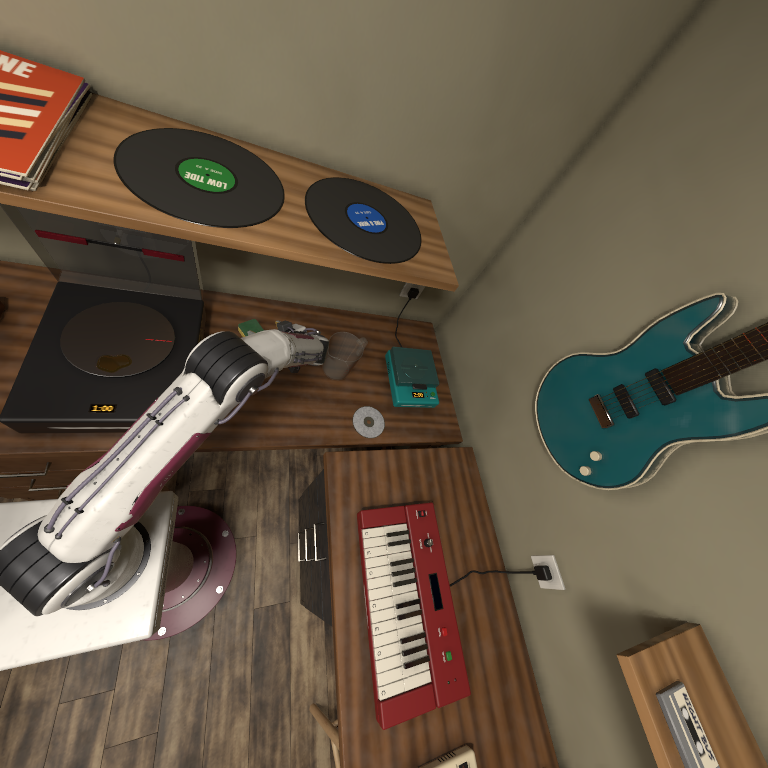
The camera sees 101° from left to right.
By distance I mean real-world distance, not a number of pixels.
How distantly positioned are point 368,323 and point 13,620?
117.7 cm

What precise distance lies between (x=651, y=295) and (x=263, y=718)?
1919 millimetres

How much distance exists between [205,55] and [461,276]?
0.927 metres

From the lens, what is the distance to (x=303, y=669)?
134.1cm

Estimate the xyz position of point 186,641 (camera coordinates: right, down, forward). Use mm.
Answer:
(-786, 1025, 1252)

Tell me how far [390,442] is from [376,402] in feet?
0.510

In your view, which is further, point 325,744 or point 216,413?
point 325,744

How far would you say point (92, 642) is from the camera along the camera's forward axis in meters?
0.583

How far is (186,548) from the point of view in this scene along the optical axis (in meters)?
1.207

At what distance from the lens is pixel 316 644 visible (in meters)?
1.396

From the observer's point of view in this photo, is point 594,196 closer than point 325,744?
Yes

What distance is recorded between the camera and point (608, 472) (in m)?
0.717

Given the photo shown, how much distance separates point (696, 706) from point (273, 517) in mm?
1499

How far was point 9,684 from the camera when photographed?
41.42 inches

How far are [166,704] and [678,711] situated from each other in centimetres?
157.4

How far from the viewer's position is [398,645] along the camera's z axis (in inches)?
30.74

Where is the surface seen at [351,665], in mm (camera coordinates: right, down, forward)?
(-80, 691, 772)

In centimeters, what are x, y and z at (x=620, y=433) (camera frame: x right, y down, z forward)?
(52.5, 11.0, 69.8)

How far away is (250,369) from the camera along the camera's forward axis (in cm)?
48.6

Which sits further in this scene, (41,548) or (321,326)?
(321,326)

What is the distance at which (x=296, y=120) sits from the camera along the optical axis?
0.717 m

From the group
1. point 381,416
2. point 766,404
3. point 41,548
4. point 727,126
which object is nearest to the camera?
point 41,548

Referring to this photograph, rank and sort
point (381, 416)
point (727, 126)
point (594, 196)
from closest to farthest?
point (727, 126), point (594, 196), point (381, 416)
